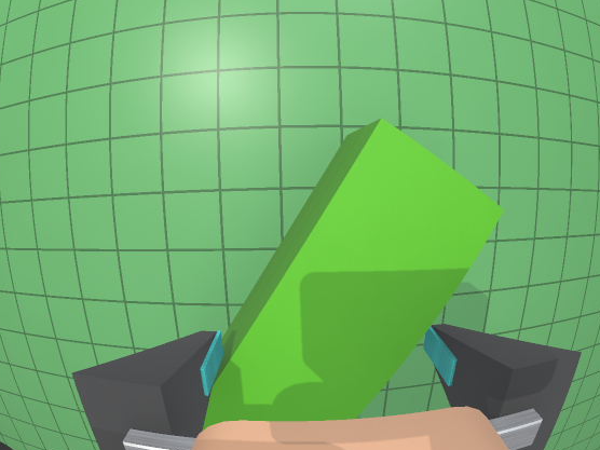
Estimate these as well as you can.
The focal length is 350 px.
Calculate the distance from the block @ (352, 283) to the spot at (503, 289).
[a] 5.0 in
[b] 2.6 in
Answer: a
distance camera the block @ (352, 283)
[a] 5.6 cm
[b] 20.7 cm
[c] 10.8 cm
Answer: c
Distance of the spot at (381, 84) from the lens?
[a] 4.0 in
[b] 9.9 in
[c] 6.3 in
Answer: c
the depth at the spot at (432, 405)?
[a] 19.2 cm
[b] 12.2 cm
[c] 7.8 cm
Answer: a
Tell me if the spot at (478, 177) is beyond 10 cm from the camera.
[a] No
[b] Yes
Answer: b
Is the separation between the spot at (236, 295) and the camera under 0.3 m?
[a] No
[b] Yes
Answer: b
